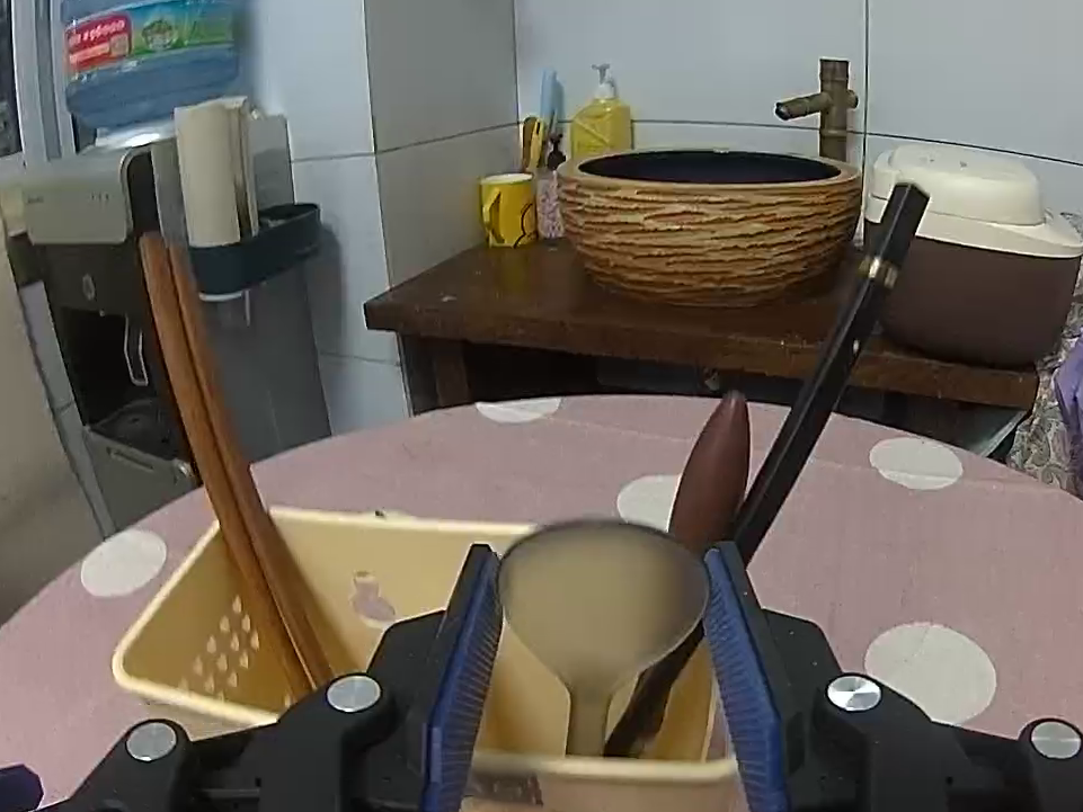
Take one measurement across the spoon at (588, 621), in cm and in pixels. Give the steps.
Actual size ~ 3.2 cm
Edge pixels: (502, 558), (647, 665)
Size in pixels = sqrt((647 - 502)**2 + (665 - 558)**2) = 180 px
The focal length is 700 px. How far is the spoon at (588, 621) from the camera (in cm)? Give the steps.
Depth = focal length * actual size / size in pixels = 700 * 3.2 / 180 = 12.4 cm
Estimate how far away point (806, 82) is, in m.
0.972
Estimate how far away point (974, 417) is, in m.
0.660
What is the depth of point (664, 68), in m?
1.038
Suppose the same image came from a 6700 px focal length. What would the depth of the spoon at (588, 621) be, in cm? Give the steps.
Depth = focal length * actual size / size in pixels = 6700 * 3.2 / 180 = 119.1 cm
